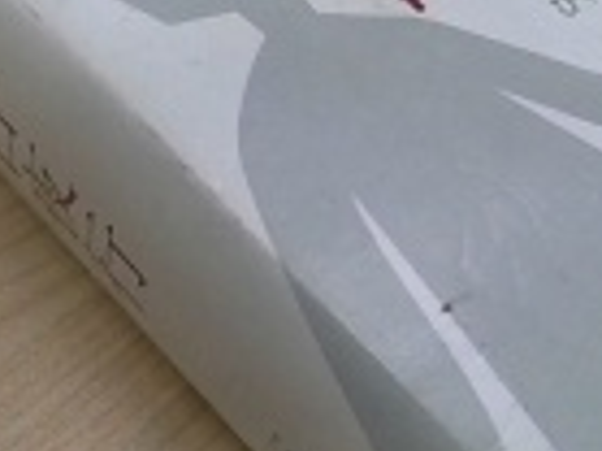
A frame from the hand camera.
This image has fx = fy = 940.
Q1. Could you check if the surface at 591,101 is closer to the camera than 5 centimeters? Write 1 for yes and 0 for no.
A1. 0

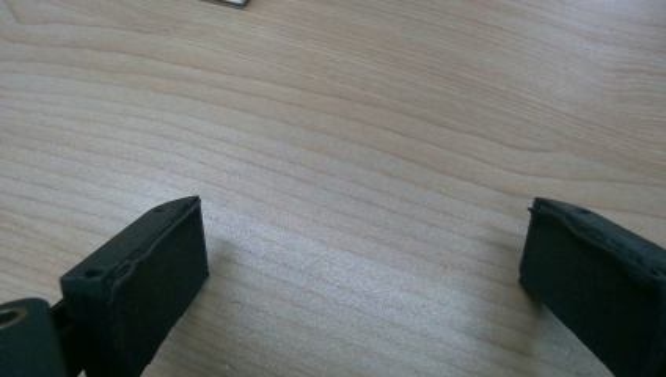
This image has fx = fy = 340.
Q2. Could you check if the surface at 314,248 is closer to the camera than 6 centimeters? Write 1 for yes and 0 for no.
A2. 0

